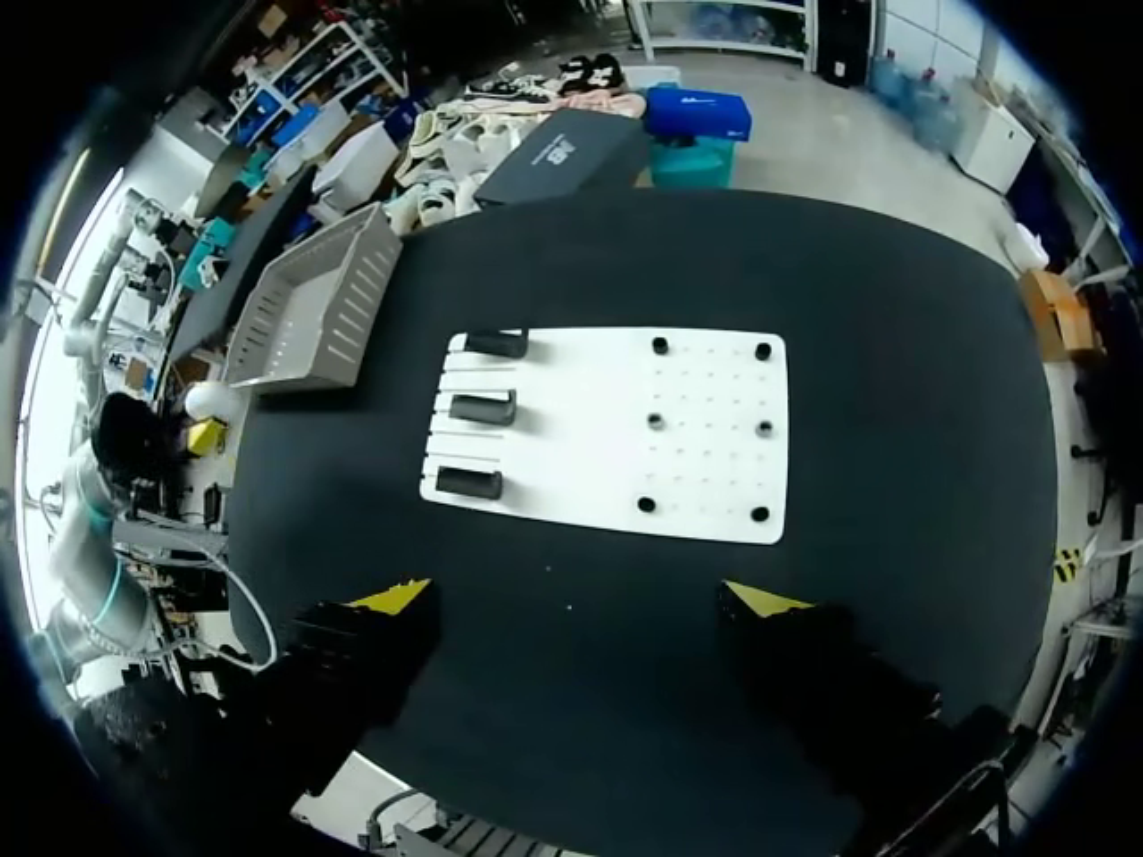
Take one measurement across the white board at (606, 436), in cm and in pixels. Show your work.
Actual size ≈ 15.8 cm
Opposite edges: (599, 527), (615, 328)
Size in the image = √((615 − 599)² + (527 − 328)²) = 200 px
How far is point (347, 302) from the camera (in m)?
0.352
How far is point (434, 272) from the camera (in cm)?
38.8
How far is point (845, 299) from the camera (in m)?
0.251
